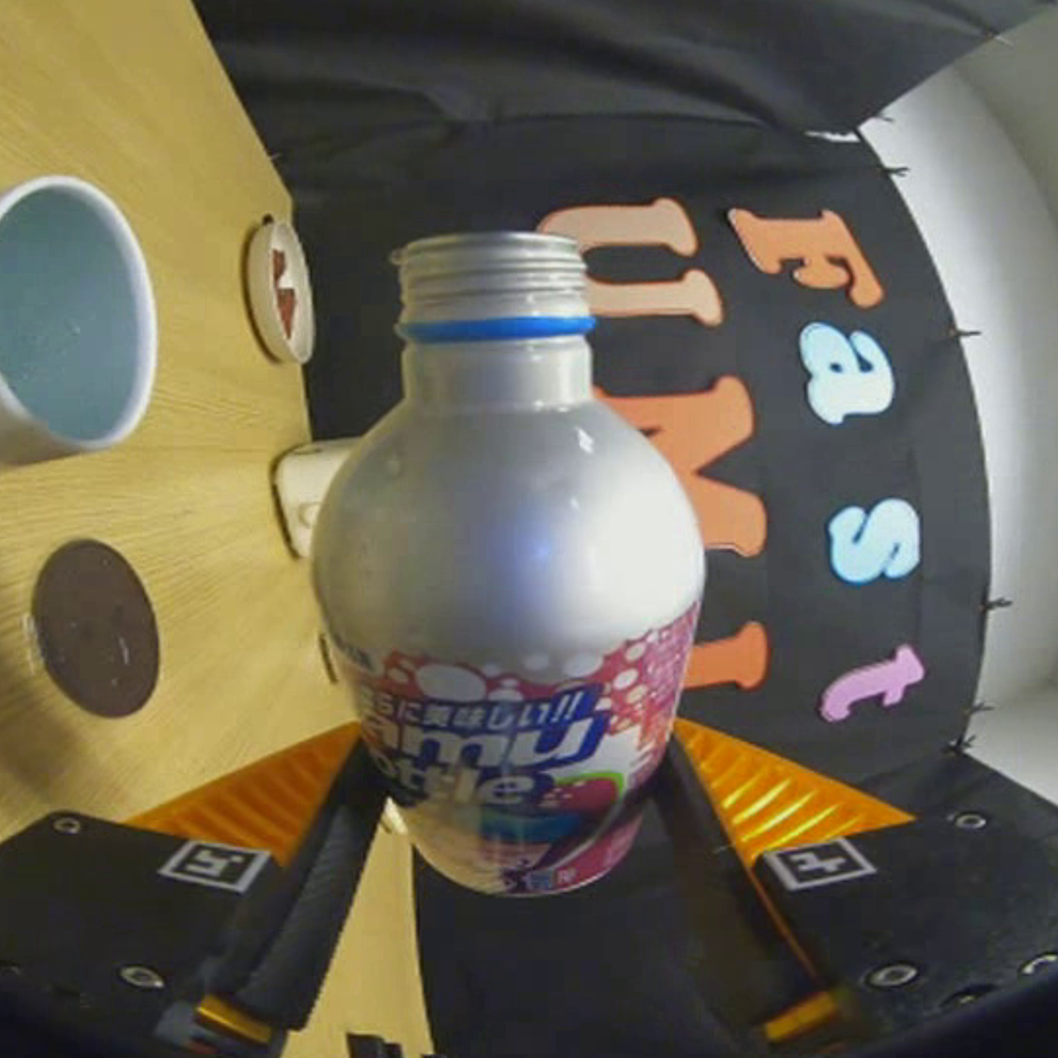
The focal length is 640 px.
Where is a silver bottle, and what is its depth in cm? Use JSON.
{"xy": [508, 541], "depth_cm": 8.6}
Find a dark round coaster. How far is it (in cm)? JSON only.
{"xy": [90, 600], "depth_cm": 23.9}
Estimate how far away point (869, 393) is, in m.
0.836
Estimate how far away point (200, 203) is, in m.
0.418
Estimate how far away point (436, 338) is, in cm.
9.0
